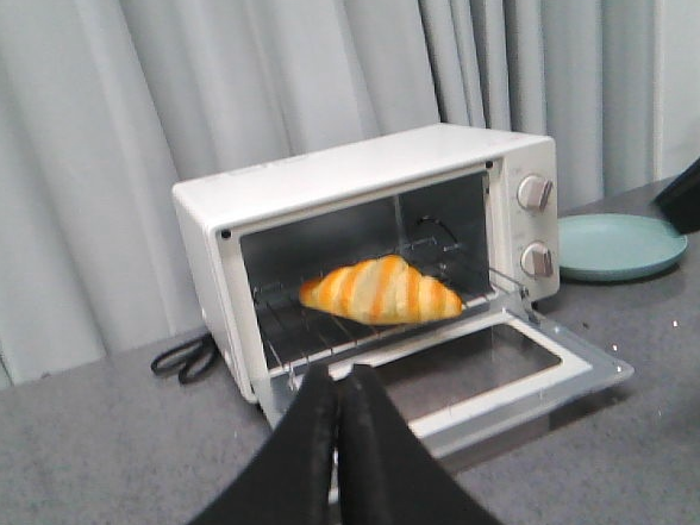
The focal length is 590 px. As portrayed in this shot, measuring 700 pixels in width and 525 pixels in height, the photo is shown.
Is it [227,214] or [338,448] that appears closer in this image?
[338,448]

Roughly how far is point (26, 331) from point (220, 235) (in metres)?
0.35

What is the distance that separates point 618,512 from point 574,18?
755 mm

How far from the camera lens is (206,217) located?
1.570 feet

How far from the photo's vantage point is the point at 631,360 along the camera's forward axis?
0.57 meters

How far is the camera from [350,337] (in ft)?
1.93

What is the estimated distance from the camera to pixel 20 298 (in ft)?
2.15

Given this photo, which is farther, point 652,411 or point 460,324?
point 460,324

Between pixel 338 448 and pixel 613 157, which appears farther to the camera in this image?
pixel 613 157

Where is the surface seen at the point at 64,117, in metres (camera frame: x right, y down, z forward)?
(-0.307, -0.156, 0.625)

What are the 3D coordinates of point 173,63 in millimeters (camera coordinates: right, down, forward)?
(-208, -233, 680)

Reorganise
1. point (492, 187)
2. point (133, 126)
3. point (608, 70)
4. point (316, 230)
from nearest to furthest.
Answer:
point (492, 187)
point (133, 126)
point (316, 230)
point (608, 70)

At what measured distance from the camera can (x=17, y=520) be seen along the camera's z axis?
476 millimetres

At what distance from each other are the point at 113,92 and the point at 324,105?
25.4 centimetres

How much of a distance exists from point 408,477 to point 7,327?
2.301 ft

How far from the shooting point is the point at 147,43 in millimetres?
661

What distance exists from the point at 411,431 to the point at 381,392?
1.3cm

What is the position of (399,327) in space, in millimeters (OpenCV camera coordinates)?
(49, 65, 590)

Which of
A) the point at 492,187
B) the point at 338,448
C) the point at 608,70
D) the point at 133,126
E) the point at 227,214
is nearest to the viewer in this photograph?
the point at 338,448

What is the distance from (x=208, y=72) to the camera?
0.67 m

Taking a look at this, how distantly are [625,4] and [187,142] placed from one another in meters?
0.73

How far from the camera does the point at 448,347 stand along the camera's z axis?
58.8cm

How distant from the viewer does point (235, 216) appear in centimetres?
47.1
